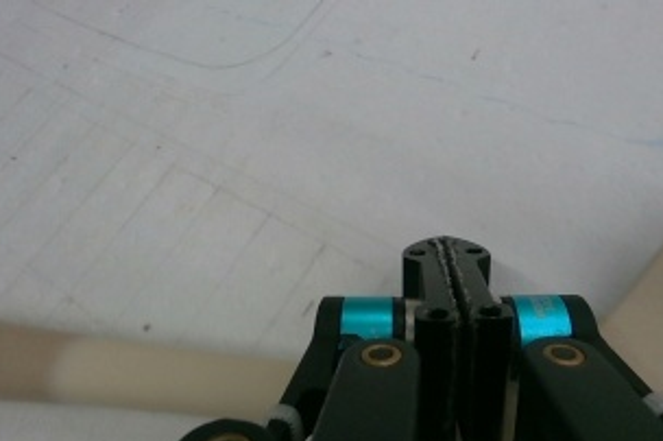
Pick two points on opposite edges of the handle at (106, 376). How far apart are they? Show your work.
Actual span ≈ 1.7 cm
Edges: (103, 405), (112, 338)
Span in pixels = √((112 − 103)² + (405 − 338)²) = 68 px
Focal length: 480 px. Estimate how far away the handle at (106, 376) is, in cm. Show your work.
Distance from the camera = focal length × actual span / span in pixels = 480 × 1.7 / 68 = 12.0 cm
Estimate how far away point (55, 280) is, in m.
0.136
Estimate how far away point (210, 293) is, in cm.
12.5
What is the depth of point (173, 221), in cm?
13.6
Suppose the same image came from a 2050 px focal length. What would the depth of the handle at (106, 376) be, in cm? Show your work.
Distance from the camera = focal length × actual span / span in pixels = 2050 × 1.7 / 68 = 51.2 cm
